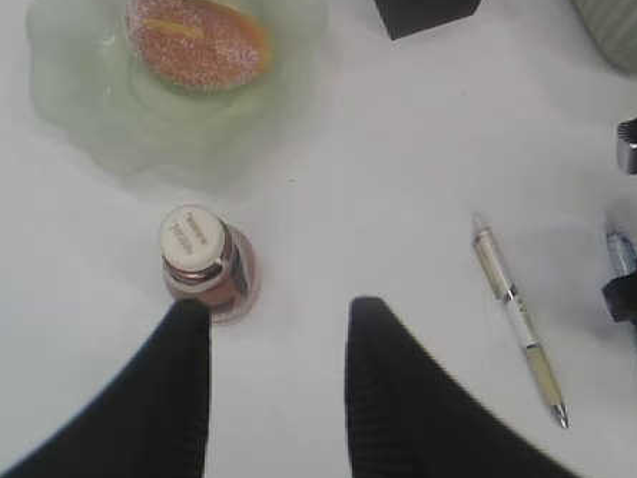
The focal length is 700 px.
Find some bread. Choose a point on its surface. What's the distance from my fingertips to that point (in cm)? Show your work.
Where the fingertips would meet: pixel (277, 349), depth ≈ 12.0 cm
Bread: pixel (195, 40), depth ≈ 49.7 cm
Forward = object depth − fingertip depth = 49.7 − 12.0 = 37.7 cm
Right of the fingertips ≈ -5.1 cm
Down from the fingertips ≈ -11.9 cm
Total distance = √(forward² + right² + down²) = √(37.7² + (-5.1)² + (-11.9)²) = 39.9 cm
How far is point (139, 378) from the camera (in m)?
0.090
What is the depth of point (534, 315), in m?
0.489
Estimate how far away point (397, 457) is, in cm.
8.4
